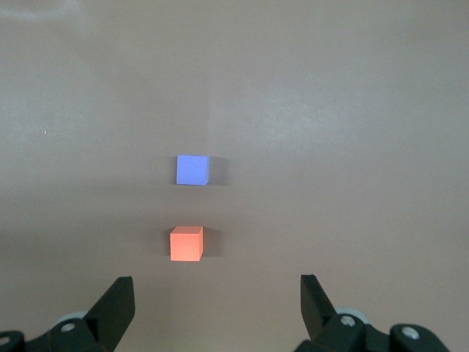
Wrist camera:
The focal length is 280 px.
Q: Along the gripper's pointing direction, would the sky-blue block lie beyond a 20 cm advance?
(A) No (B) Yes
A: B
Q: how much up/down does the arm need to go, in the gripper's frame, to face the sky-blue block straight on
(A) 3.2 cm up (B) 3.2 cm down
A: A
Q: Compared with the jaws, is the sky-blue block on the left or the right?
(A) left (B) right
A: A
